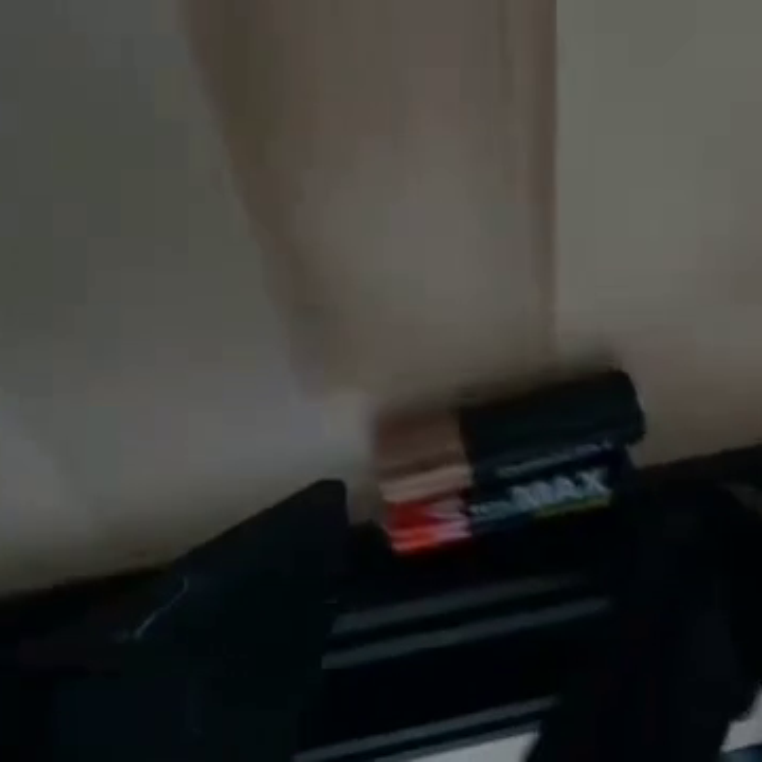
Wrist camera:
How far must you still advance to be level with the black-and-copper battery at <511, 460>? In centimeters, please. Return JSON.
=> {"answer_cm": 1.7}
